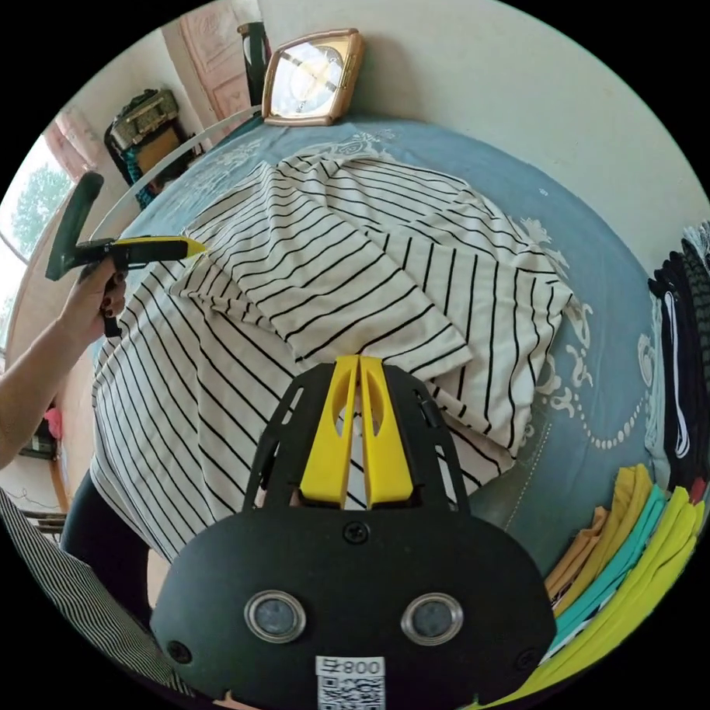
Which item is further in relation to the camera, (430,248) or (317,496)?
(430,248)

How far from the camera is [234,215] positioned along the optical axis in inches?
12.99

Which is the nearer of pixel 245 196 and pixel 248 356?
pixel 248 356

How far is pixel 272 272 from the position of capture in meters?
0.27

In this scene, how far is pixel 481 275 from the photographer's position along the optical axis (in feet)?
0.78

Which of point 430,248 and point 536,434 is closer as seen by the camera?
point 536,434

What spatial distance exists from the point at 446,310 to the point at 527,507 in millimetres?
246

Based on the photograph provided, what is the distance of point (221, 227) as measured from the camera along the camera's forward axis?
322 mm

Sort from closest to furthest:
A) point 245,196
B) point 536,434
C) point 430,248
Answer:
1. point 536,434
2. point 430,248
3. point 245,196

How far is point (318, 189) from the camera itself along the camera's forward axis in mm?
323

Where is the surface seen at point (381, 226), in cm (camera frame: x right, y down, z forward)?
(3.7, -18.7, 28.5)

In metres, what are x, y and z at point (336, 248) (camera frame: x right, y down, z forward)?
(-0.024, -0.140, 0.269)

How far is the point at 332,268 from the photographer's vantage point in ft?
0.85

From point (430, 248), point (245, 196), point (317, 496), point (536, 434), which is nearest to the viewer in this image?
point (317, 496)

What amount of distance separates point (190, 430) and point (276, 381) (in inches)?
5.49

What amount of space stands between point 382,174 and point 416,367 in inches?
15.13

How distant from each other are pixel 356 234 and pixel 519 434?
30.5cm

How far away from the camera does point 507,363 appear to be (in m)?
0.20

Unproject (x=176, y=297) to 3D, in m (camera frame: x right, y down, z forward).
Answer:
(-0.299, -0.099, 0.289)

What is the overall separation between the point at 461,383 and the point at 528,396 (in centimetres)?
7.6

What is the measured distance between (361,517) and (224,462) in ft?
0.76

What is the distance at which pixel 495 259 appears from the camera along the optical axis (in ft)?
0.82

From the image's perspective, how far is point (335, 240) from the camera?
274 millimetres
